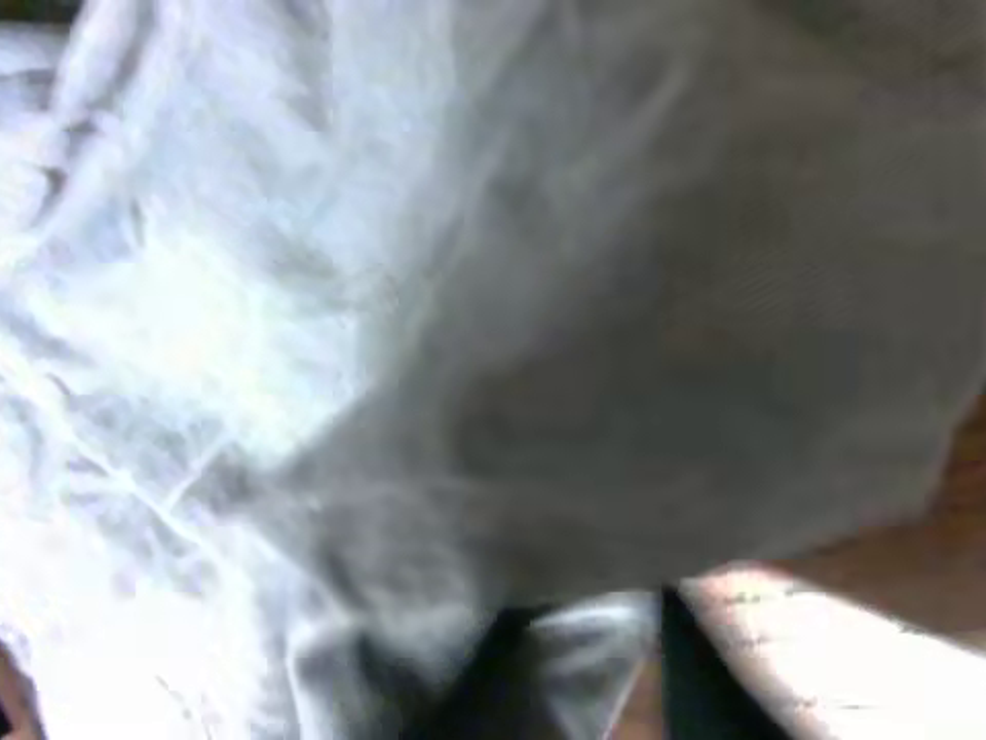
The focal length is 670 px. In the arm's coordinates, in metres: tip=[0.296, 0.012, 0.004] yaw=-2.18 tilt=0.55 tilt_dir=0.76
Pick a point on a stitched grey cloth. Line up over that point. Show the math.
Stitched grey cloth: at (469, 307)
Going straight down, the gripper lands at: (641, 555)
Offset right in the picture ~ -0.031 m
Offset up in the picture ~ 0.038 m
Picture right, in the arm's axes = (cos(yaw), sin(yaw)) = (cos(-2.18), sin(-2.18)) = (-0.572, -0.820)
Picture up, in the arm's axes = (-sin(yaw), cos(yaw)) = (0.820, -0.572)
Move = offset right * picture right + offset up * picture up = -0.031 * (-0.572, -0.820) + 0.038 * (0.820, -0.572) = (0.049, 0.004) m
Goal = tip + move = (0.296, 0.012) + (0.049, 0.004) = (0.345, 0.016) m
Distance to move = sqrt(0.049**2 + 0.004**2) = 0.049 m
Lined up before moving (within 0.02 m)? 0.049 >= 0.02, so no
